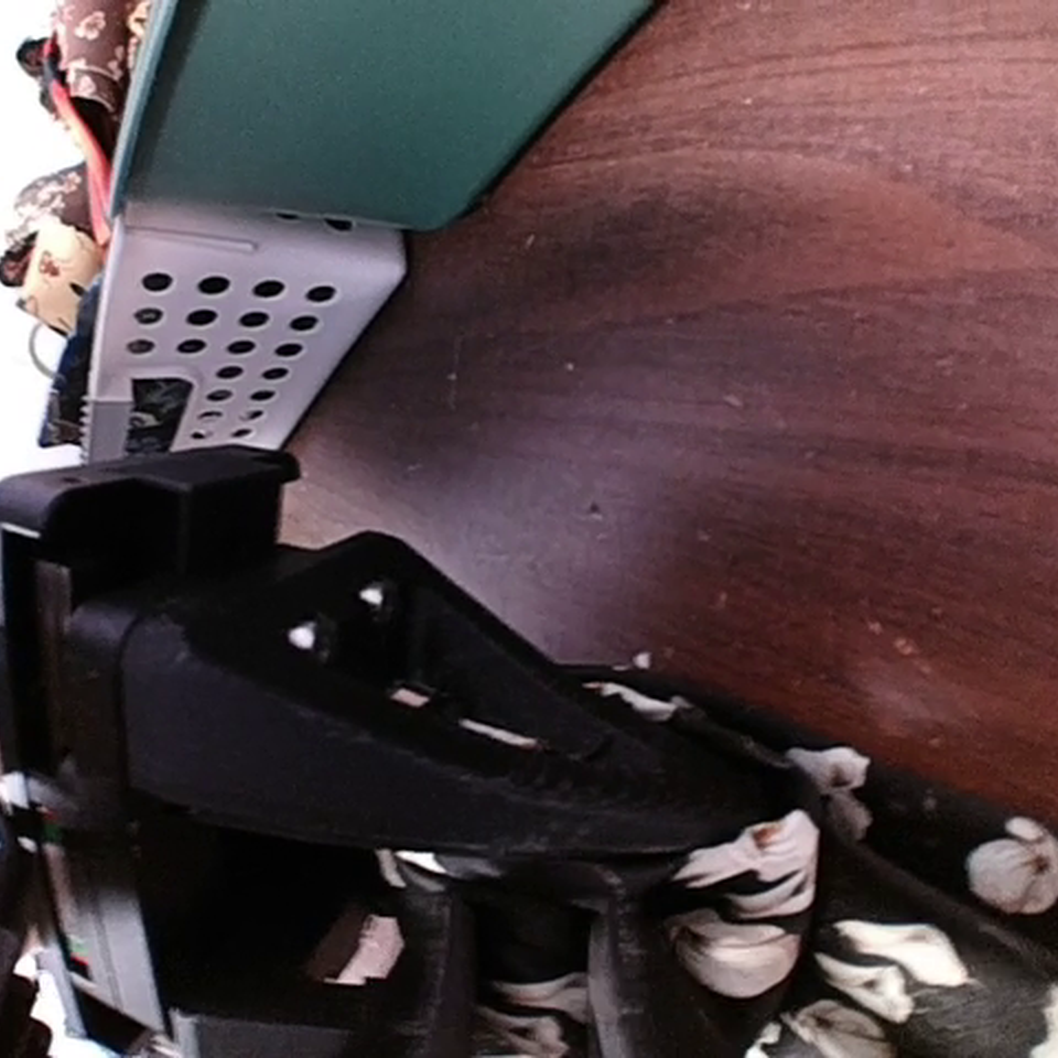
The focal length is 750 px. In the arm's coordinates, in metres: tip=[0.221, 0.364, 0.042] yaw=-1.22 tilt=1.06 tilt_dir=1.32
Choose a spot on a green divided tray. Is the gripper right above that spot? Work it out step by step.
Green divided tray: at (382, 111)
Spot straight below the gripper: (534, 924)
Offset right in the image ≈ -0.033 m
Offset up in the image ≈ 0.139 m
Image right, in the arm's axes = (cos(yaw), sin(yaw)) = (cos(-1.22), sin(-1.22)) = (0.344, -0.939)
Image up, in the arm's axes = (-sin(yaw), cos(yaw)) = (0.939, 0.344)
Move = offset right × image right + offset up × image up = -0.033 × (0.344, -0.939) + 0.139 × (0.939, 0.344) = (0.119, 0.079) m
Target = tip + move = (0.221, 0.364) + (0.119, 0.079) = (0.340, 0.443) m
Distance to move = √(0.119² + 0.079²) = 0.143 m
Lined up (within 0.02 m)? 0.143 ≥ 0.02, so no
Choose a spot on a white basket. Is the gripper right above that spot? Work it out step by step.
White basket: at (243, 307)
Spot straight below the gripper: (534, 924)
Offset right in the image ≈ -0.116 m
Offset up in the image ≈ 0.126 m
Image right, in the arm's axes = (cos(yaw), sin(yaw)) = (cos(-1.22), sin(-1.22)) = (0.344, -0.939)
Image up, in the arm's axes = (-sin(yaw), cos(yaw)) = (0.939, 0.344)
Move = offset right × image right + offset up × image up = -0.116 × (0.344, -0.939) + 0.126 × (0.939, 0.344) = (0.078, 0.152) m
Target = tip + move = (0.221, 0.364) + (0.078, 0.152) = (0.299, 0.516) m
Distance to move = √(0.078² + 0.152²) = 0.171 m
Lined up (within 0.02 m)? 0.171 ≥ 0.02, so no
